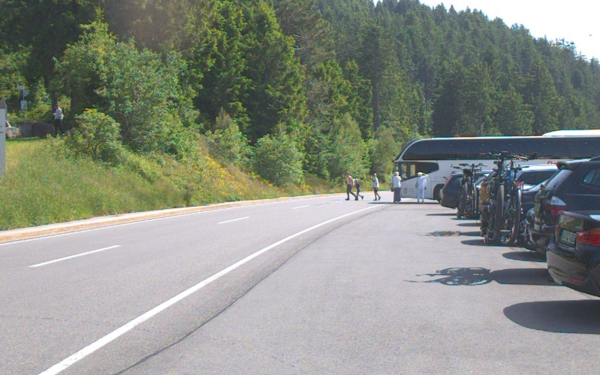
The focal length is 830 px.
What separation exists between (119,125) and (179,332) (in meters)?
31.9

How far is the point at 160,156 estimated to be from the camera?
150 ft

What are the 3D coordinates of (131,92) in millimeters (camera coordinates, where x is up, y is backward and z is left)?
(4735, -43144, 8851)

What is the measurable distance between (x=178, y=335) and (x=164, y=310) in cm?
147

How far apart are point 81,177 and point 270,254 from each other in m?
20.5

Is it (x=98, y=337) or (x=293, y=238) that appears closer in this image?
(x=98, y=337)

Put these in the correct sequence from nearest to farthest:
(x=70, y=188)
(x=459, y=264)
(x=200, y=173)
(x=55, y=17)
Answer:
(x=459, y=264) < (x=70, y=188) < (x=200, y=173) < (x=55, y=17)

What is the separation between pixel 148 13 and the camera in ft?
172

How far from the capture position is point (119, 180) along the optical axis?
37.2 m

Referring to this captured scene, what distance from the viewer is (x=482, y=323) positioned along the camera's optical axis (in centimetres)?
808

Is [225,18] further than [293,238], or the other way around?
[225,18]

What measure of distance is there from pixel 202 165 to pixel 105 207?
702 inches

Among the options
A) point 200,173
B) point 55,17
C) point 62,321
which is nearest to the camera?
point 62,321

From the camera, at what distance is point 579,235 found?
28.0 ft

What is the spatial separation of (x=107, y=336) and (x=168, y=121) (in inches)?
1690

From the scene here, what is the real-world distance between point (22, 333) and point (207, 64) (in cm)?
5680

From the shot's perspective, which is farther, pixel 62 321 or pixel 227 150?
pixel 227 150

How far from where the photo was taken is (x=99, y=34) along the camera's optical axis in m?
45.9

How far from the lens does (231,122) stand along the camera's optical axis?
2432 inches

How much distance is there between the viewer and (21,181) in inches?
1164

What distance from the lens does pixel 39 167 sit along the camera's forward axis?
3226 cm

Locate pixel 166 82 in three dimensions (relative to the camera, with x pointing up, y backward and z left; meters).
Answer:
(5.50, -45.25, 7.36)

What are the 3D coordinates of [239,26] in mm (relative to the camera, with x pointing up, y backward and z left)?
(14247, -76199, 5591)
